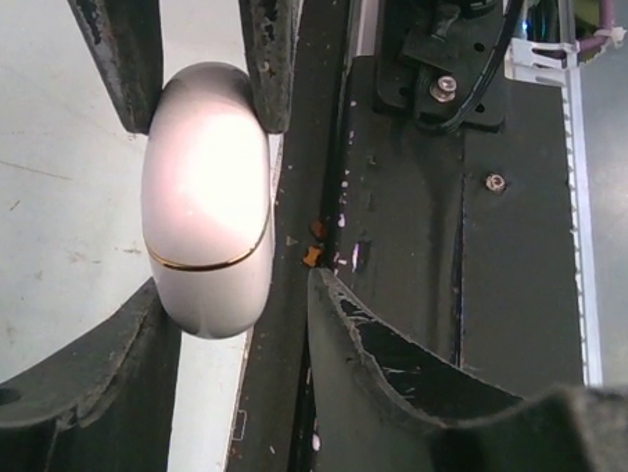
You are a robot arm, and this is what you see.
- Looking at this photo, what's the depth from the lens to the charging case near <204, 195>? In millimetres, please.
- approximately 96 millimetres
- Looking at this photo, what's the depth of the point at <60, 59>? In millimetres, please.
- approximately 289 millimetres
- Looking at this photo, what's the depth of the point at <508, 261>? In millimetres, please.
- approximately 298 millimetres
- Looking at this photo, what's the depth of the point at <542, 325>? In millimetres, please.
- approximately 290 millimetres
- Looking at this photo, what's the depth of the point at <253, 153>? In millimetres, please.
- approximately 103 millimetres
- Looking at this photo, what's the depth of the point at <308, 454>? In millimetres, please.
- approximately 250 millimetres
